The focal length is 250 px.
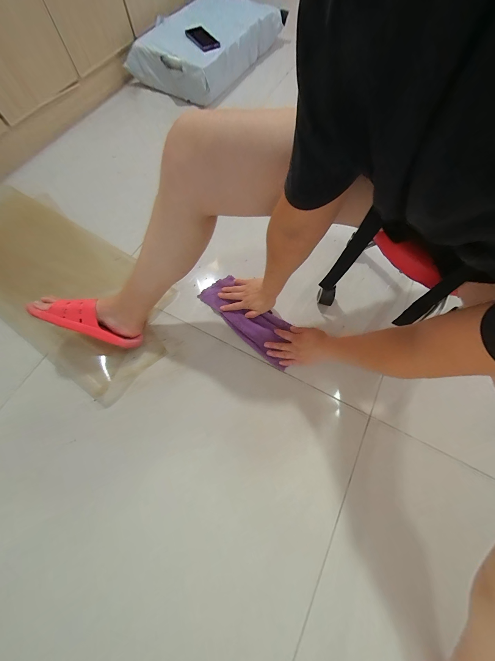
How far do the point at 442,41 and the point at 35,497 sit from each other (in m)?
0.886

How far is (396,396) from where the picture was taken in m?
0.642

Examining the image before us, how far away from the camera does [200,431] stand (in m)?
0.595

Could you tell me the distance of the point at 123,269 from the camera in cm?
76.8

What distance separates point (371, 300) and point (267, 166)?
0.543m

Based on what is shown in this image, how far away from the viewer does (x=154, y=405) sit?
0.616 metres

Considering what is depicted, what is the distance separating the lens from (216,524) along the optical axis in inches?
20.13

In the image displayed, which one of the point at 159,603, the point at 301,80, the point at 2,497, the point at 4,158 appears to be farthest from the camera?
the point at 4,158

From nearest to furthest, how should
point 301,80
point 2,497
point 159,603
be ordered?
1. point 301,80
2. point 159,603
3. point 2,497

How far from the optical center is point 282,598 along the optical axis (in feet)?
1.601

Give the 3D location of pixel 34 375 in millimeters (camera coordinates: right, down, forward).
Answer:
(-562, 117, 651)

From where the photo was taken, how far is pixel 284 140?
1.229ft

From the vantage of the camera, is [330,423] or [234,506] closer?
[234,506]

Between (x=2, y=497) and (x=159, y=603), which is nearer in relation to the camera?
(x=159, y=603)

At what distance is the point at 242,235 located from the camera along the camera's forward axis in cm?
76.8

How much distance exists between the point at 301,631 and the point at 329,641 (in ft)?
0.190

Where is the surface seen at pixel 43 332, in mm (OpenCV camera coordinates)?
(-581, 7, 703)

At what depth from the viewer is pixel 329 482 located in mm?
563

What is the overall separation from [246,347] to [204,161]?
0.425 metres

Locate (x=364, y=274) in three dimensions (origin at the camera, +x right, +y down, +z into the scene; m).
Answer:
(0.365, -0.174, 0.773)

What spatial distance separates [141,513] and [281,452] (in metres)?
0.322

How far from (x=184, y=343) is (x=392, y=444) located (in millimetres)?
577
